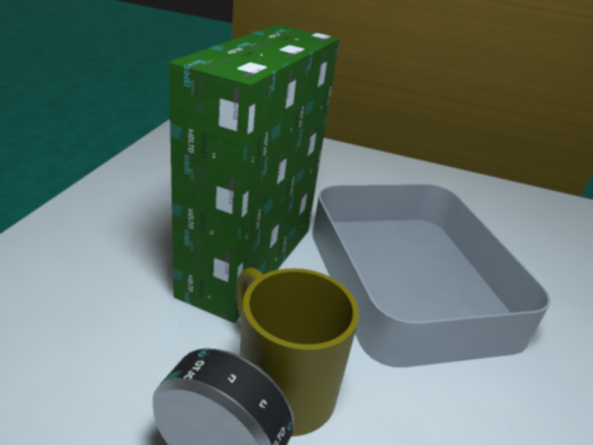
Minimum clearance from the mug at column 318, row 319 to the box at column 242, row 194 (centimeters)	0.5
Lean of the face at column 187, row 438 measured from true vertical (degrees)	0
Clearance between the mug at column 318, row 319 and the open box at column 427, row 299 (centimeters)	4.1
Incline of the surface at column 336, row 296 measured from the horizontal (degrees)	90
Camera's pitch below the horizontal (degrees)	33
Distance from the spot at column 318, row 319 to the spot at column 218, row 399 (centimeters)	12.5
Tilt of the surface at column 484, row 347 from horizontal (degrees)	90
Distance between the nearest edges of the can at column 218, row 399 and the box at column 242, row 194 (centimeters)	9.3
